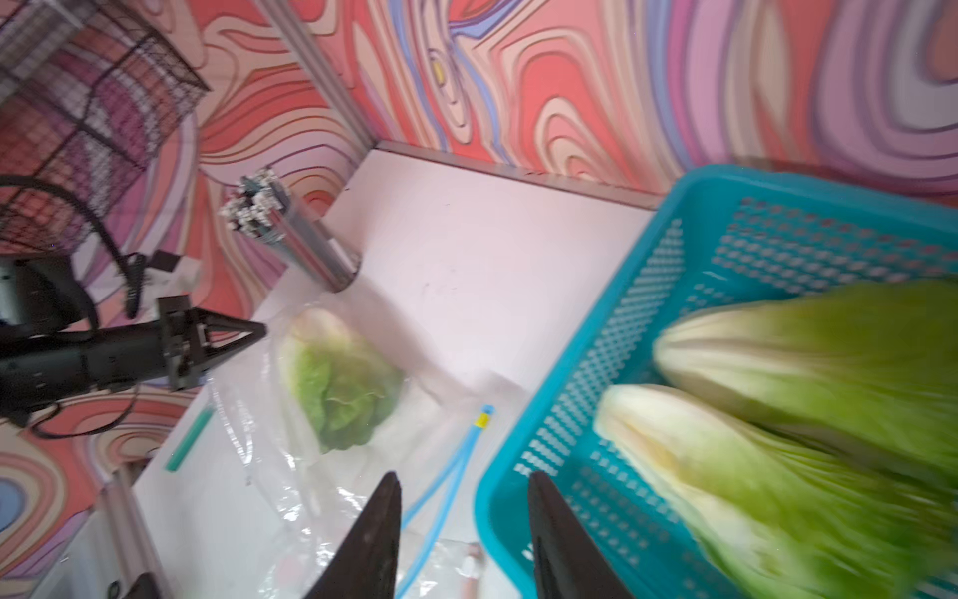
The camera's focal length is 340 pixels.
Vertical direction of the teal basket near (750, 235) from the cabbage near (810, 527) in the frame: up
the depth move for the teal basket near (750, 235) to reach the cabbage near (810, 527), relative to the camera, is closer
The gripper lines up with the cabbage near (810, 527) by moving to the right.
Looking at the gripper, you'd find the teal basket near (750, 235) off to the right in this shot.
